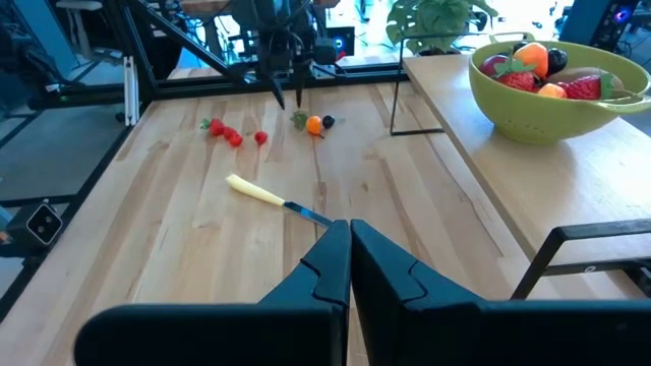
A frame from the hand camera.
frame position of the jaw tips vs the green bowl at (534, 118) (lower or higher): lower
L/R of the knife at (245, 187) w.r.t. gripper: left
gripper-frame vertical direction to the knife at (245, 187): down
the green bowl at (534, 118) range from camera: 29.2 centimetres
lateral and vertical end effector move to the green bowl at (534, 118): right: 17.7 centimetres and up: 0.6 centimetres
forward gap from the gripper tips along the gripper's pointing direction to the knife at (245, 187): 38.1 centimetres
